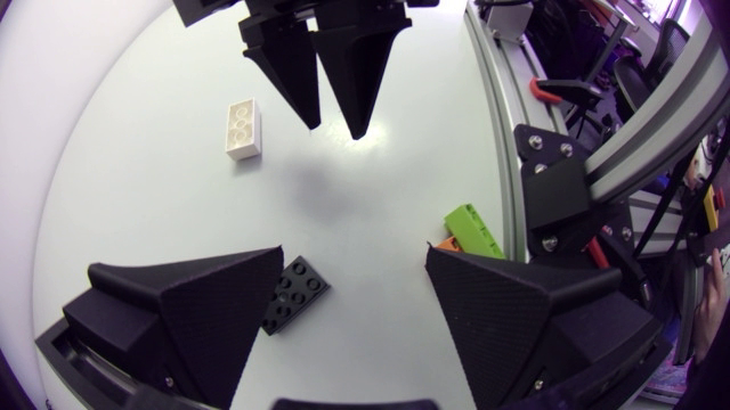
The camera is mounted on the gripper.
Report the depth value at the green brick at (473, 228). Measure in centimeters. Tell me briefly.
From the lens, the green brick at (473, 228) is about 17 centimeters away.
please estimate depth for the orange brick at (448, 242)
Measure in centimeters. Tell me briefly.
Along the camera's viewing axis, the orange brick at (448, 242) is 19 centimeters out.
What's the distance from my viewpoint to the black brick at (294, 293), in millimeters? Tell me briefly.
In camera coordinates, the black brick at (294, 293) has a depth of 175 millimeters.
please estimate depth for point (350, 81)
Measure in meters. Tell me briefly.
Point (350, 81) appears at a camera distance of 0.13 meters.
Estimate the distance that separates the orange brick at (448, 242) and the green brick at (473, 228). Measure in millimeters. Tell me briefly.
Straight-line distance, the orange brick at (448, 242) to the green brick at (473, 228): 25 millimeters.
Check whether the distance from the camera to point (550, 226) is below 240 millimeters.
Yes.
